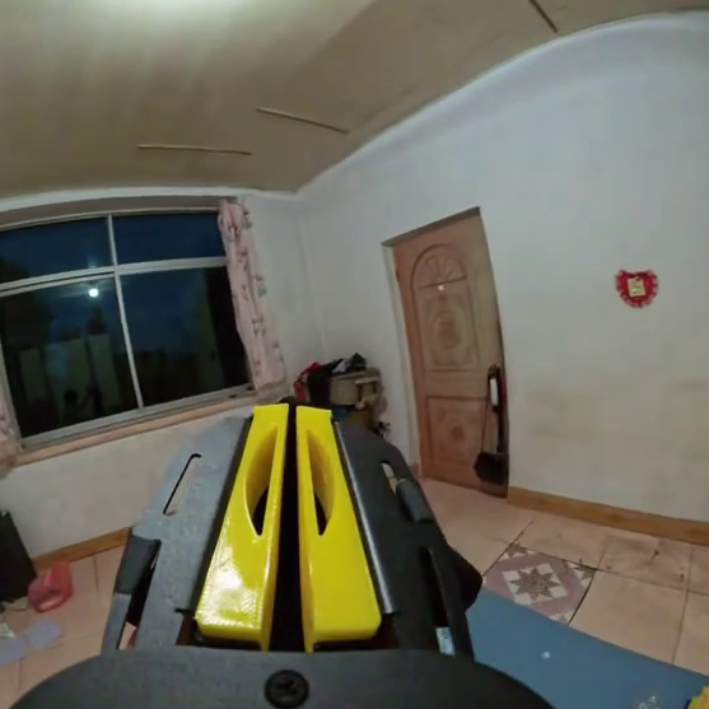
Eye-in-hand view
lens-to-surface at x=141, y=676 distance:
3.2 centimetres
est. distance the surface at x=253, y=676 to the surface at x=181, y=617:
1.9 centimetres
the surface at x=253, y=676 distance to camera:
3.7 centimetres
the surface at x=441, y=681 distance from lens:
4.1 centimetres
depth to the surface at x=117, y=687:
2.9 centimetres
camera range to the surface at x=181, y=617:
4.7 centimetres
